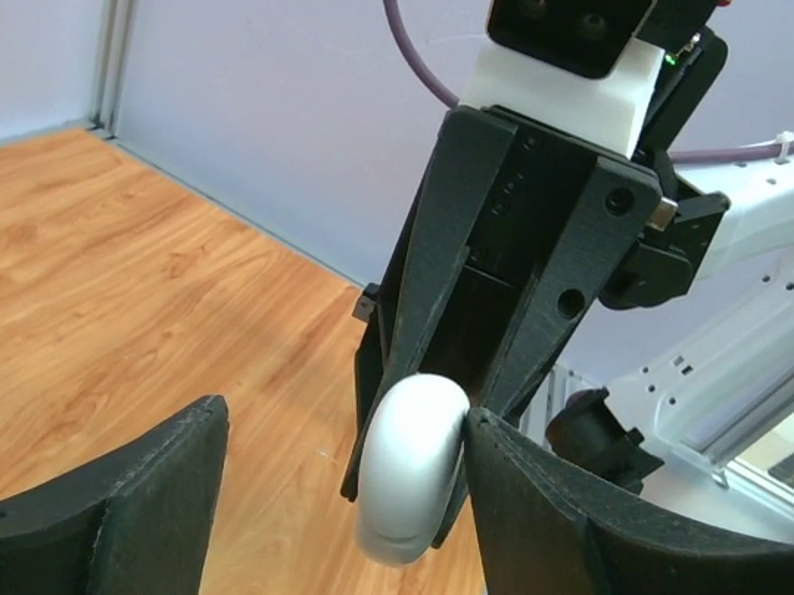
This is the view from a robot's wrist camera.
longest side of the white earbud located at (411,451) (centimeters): 5
